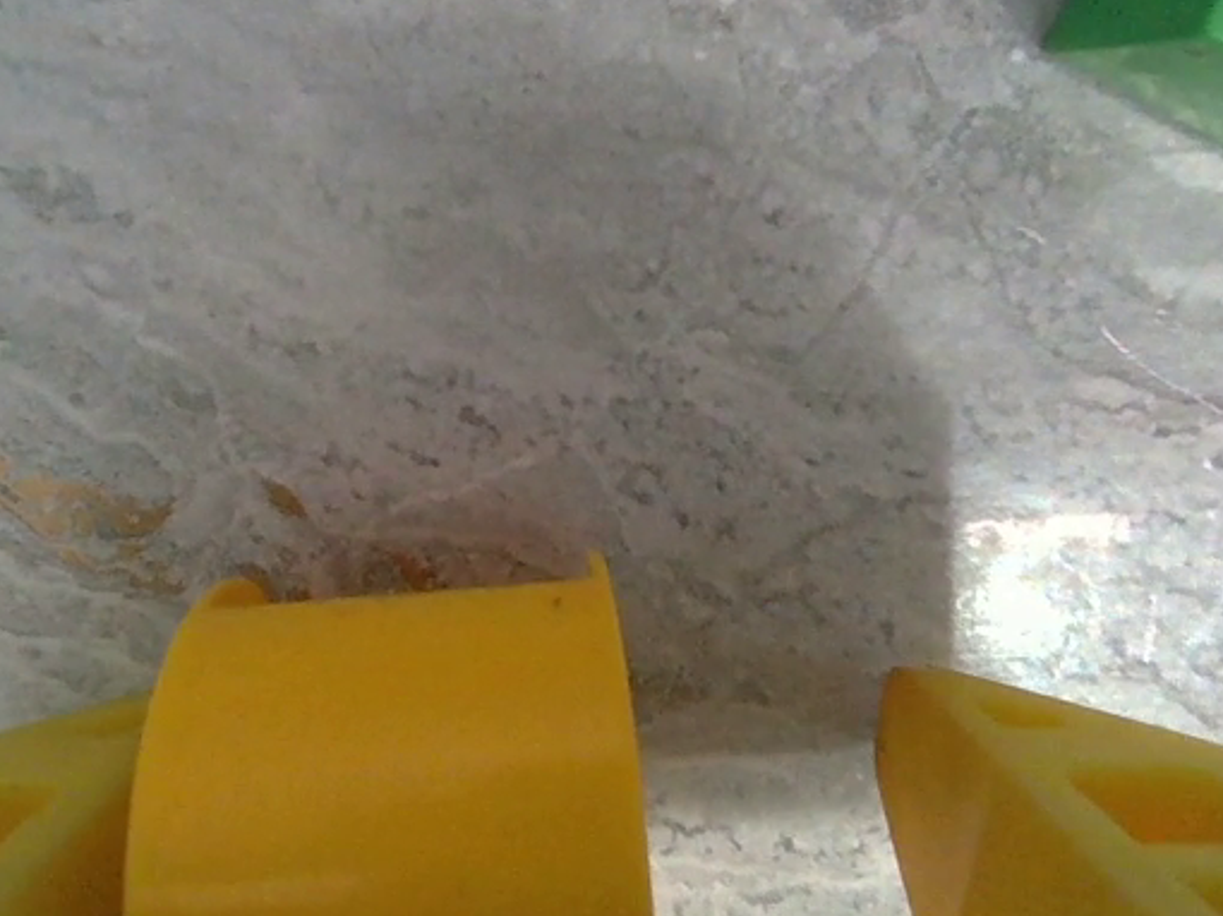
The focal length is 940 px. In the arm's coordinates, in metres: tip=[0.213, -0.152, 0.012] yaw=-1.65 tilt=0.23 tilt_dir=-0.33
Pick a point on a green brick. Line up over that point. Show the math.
Green brick: pixel (1181, 15)
Going straight down, the gripper lands at: (556, 717)
Gap right in the picture ≈ 0.042 m
Gap up in the picture ≈ 0.065 m
Picture right, in the arm's axes = (cos(yaw), sin(yaw)) = (cos(-1.65), sin(-1.65)) = (-0.079, -0.997)
Picture up, in the arm's axes = (-sin(yaw), cos(yaw)) = (0.997, -0.079)
Move = gap right * picture right + gap up * picture up = 0.042 * (-0.079, -0.997) + 0.065 * (0.997, -0.079) = (0.061, -0.047) m
Goal = tip + move = (0.213, -0.152) + (0.061, -0.047) = (0.274, -0.199) m
Distance to move = sqrt(0.061^2 + (-0.047)^2) = 0.077 m
Already lined up (within 0.02 m)? 0.077 >= 0.02, so no
